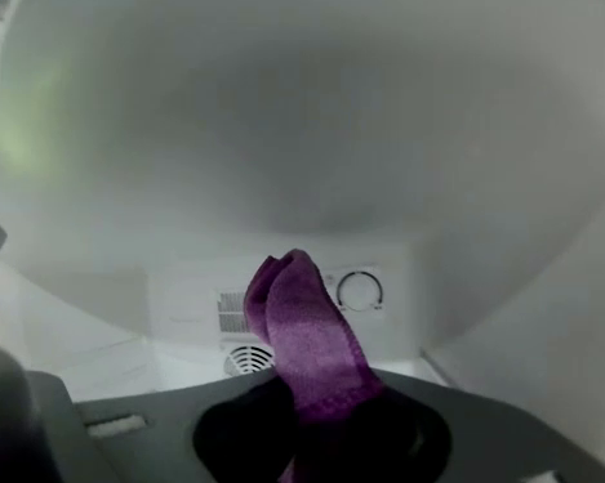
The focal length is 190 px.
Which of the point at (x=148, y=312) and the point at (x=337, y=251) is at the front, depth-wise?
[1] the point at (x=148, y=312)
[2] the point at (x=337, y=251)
[2] the point at (x=337, y=251)
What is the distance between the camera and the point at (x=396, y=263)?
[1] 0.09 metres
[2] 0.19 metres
[2] 0.19 metres
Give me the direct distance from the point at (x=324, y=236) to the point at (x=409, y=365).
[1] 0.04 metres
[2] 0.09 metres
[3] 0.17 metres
[3] 0.17 metres
